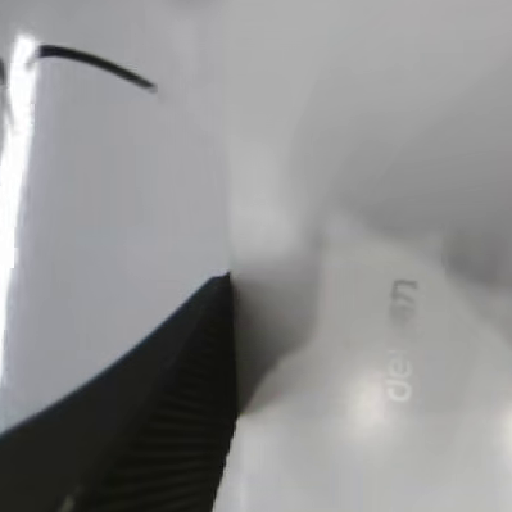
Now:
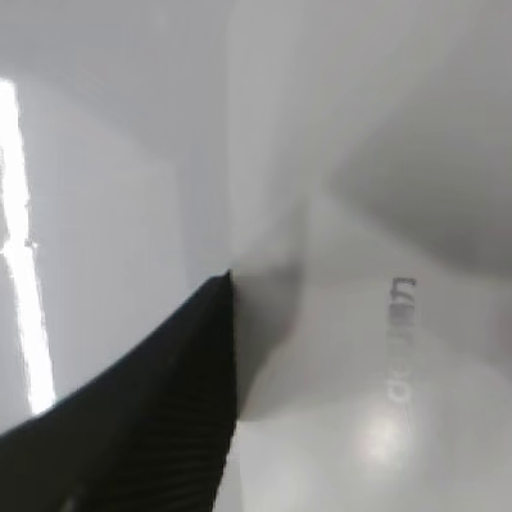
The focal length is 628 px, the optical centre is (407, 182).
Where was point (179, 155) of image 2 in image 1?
out of view
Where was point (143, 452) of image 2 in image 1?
on the gripper
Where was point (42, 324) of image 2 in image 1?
out of view
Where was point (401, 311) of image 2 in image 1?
moved
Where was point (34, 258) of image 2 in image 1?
out of view
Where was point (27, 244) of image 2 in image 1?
out of view
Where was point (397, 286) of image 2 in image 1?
moved
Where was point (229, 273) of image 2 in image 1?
on the gripper
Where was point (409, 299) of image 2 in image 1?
moved
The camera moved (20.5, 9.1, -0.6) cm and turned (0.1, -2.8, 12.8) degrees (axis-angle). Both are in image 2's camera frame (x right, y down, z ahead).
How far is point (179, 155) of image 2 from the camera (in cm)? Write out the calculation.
Match in image 1: out of view, so can't triangulate
Depth ≈ 15.5 cm
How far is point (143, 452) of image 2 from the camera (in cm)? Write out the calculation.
Match in image 1: it moves with the camera, so can't triangulate
Depth ≈ 7.2 cm
